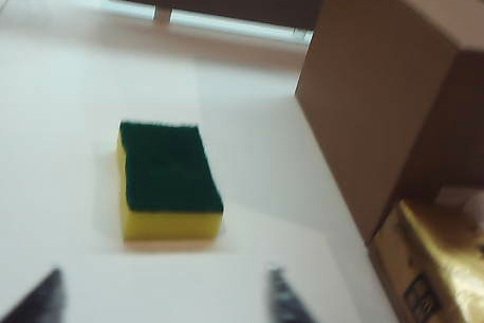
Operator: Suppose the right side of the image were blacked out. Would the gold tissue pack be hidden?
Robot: Yes
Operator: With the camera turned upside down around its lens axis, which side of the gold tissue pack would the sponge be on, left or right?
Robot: Right
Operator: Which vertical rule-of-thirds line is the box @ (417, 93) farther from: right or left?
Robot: Left
